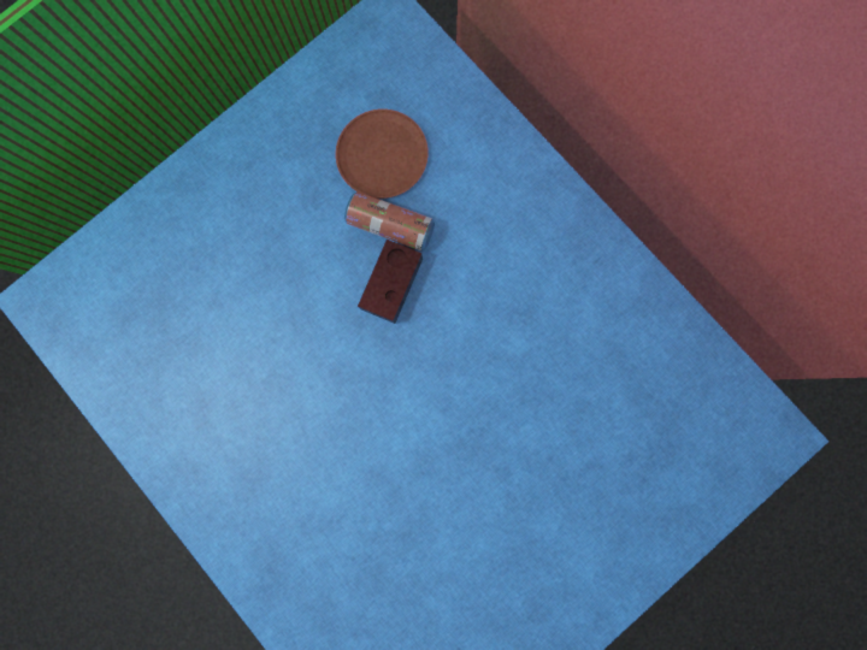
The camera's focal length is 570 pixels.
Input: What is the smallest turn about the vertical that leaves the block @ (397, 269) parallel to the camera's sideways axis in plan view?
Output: 67 degrees
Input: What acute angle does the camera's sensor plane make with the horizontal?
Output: 6 degrees
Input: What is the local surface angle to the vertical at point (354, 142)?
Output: 88 degrees
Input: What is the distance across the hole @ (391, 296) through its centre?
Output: 2cm
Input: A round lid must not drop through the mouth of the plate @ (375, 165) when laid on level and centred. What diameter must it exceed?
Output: 14cm
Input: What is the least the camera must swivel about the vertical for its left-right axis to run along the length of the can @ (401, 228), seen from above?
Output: 21 degrees
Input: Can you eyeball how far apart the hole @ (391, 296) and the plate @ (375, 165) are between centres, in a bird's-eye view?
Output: 24cm
